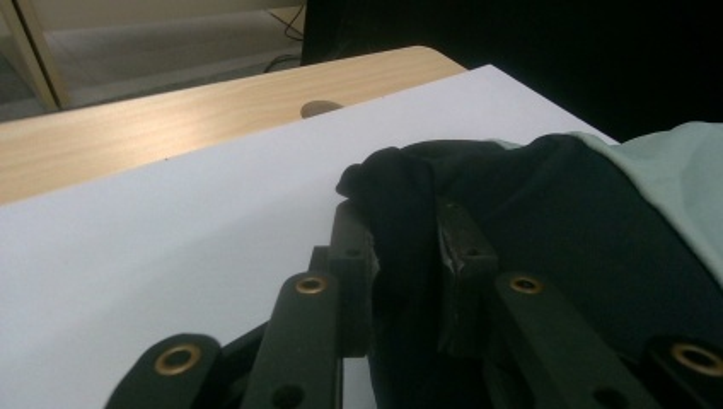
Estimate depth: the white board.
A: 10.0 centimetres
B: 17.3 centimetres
B
